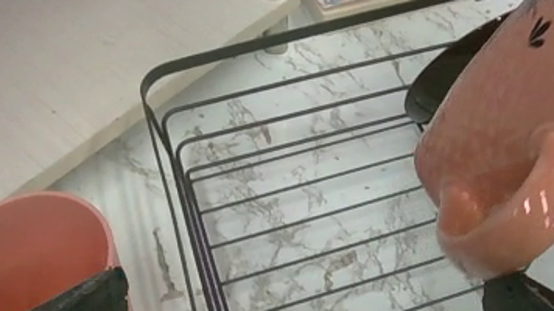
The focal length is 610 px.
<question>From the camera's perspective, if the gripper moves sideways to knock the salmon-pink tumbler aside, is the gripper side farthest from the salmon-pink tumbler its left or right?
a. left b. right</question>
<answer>b</answer>
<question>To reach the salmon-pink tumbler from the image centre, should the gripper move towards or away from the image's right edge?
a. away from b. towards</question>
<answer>a</answer>
